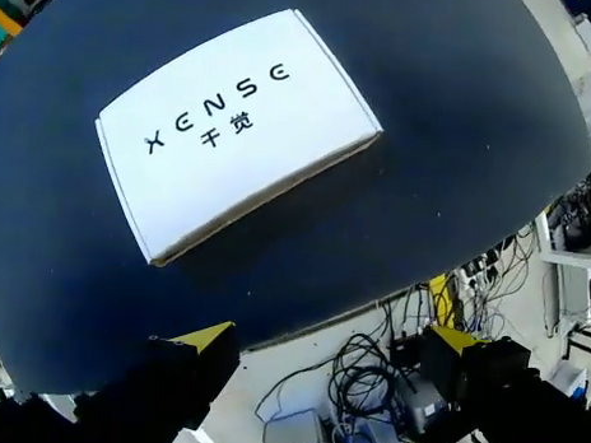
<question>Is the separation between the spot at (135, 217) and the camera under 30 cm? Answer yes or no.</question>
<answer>yes</answer>
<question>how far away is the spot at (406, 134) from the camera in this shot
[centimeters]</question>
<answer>Around 22.4 cm.</answer>
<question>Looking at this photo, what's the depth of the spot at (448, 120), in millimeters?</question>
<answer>I'd say 227 mm.</answer>
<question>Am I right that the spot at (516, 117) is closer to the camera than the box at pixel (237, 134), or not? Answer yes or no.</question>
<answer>no</answer>
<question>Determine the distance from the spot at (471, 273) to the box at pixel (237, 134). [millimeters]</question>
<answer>Approximately 1170 mm.</answer>
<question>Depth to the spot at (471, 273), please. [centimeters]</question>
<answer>97.8 cm.</answer>
